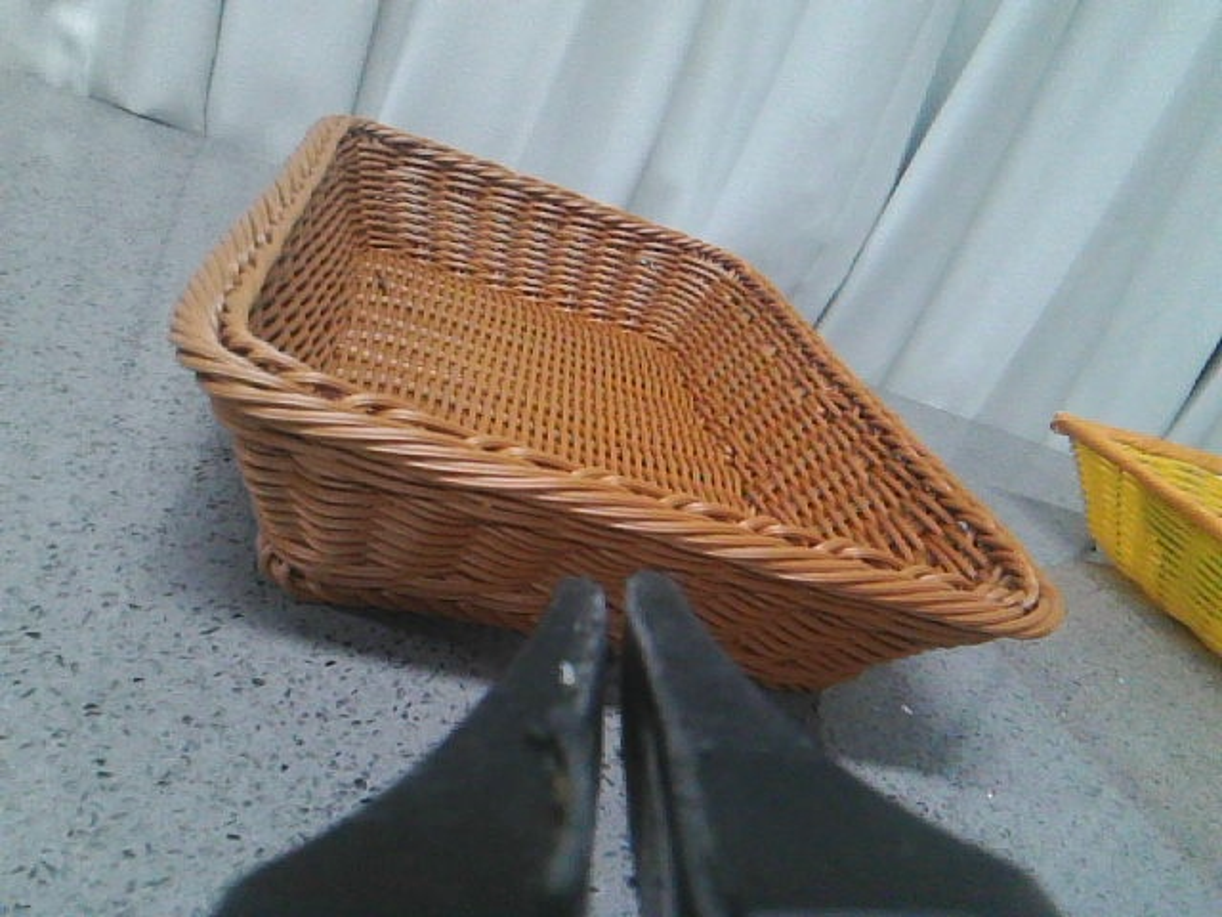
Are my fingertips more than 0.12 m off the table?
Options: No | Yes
No
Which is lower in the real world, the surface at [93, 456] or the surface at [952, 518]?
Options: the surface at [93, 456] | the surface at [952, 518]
the surface at [93, 456]
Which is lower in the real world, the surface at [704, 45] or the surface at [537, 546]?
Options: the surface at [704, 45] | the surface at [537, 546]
the surface at [537, 546]
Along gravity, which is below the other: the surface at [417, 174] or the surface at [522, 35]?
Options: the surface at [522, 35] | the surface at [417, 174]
the surface at [417, 174]
